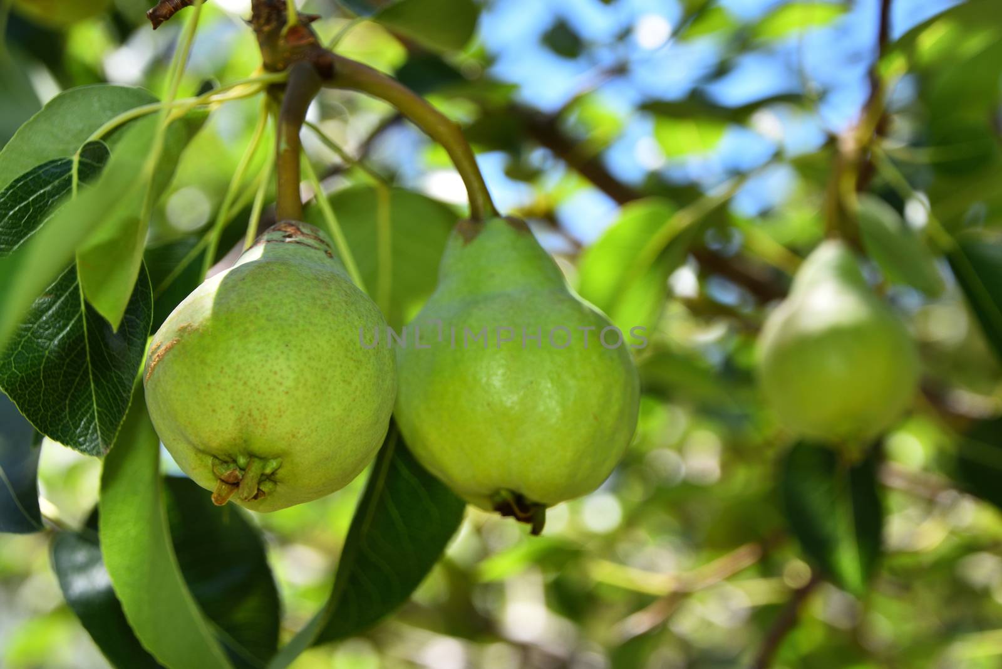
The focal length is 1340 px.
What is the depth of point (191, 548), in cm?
43.3
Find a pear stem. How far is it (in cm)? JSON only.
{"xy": [423, 121], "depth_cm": 37.0}
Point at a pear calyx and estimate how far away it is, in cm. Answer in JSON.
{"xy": [243, 478], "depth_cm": 30.6}
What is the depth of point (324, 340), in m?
0.305
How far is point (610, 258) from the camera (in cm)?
54.4
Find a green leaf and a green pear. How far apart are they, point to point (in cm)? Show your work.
Green leaf: pixel (126, 219), depth ≈ 31.5 cm
Green pear: pixel (513, 378), depth ≈ 33.4 cm
Offset in the image plane ≈ 9.9 cm
Depth offset = 33.4 − 31.5 = 1.9 cm
Straight-line distance = √(offset in the image plane² + depth offset²) = √(9.9² + 1.9²) = 10.1 cm
